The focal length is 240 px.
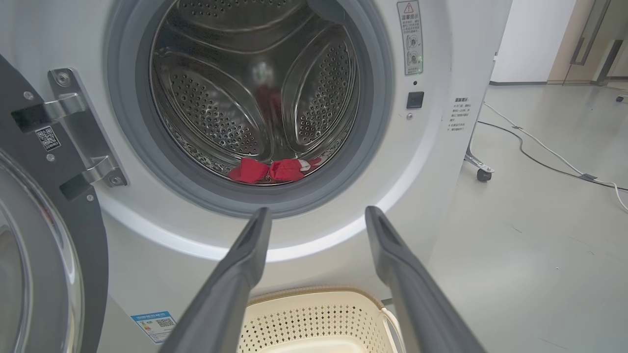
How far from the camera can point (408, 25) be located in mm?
255

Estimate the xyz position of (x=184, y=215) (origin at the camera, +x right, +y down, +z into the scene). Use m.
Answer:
(-0.172, 0.061, 0.324)

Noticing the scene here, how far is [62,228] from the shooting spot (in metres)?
0.198

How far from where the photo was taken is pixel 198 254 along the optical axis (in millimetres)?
339

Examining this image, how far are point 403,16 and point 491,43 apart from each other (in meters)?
0.108

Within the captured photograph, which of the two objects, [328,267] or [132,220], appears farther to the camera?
[328,267]

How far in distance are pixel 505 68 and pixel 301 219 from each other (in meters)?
3.027

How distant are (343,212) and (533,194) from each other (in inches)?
35.54

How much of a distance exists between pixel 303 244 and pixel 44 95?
347 mm

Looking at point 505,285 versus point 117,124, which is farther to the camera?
point 505,285

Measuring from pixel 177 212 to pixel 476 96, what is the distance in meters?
0.409

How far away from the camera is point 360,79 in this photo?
292 mm

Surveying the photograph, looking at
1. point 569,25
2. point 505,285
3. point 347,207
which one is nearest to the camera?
point 347,207

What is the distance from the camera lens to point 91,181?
245 mm

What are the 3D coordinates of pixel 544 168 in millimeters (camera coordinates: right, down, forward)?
(1011, -8, 1019)

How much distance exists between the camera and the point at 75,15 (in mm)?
201

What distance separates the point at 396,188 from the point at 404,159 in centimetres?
4.5

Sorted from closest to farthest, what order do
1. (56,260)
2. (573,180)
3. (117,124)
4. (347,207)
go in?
(56,260) < (117,124) < (347,207) < (573,180)

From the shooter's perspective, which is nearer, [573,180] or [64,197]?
[64,197]

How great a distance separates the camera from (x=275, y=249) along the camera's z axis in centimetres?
37.8

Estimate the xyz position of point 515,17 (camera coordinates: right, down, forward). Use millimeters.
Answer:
(1870, -1409, 2131)

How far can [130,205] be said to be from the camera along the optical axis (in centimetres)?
29.9

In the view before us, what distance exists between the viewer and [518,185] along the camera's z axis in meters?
0.910
